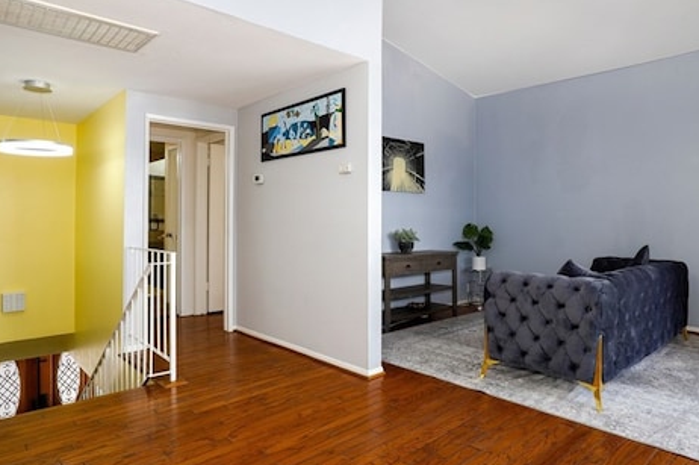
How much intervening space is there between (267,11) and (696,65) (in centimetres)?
464

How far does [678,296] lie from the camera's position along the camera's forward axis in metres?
4.32

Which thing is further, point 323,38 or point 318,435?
point 323,38

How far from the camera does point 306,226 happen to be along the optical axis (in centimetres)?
421

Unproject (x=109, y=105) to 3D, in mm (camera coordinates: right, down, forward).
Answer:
(-2502, -1339, 4907)

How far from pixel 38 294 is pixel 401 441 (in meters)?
5.30

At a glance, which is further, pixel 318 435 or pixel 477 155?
pixel 477 155

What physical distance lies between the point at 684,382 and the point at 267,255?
3.76m

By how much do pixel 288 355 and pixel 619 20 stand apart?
4.61 m

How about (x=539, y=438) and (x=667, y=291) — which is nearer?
(x=539, y=438)

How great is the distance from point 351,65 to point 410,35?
2001 millimetres

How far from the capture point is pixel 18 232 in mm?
5760

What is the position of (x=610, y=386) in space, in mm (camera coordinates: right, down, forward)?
(1946, 1146, 3335)

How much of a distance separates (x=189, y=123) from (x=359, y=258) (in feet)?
8.27

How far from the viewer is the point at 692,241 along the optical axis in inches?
188

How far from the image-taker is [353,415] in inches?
117

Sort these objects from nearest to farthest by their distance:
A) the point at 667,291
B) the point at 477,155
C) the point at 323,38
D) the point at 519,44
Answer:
the point at 323,38
the point at 667,291
the point at 519,44
the point at 477,155

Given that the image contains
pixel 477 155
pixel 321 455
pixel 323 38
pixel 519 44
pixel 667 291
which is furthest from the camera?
pixel 477 155

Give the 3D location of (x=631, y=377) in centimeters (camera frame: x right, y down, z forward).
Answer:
(222, 114, 351)

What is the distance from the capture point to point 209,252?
6277 millimetres

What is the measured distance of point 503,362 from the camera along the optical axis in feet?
11.6

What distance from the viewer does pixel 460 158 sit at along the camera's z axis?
6530 millimetres

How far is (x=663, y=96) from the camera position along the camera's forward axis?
4933 millimetres
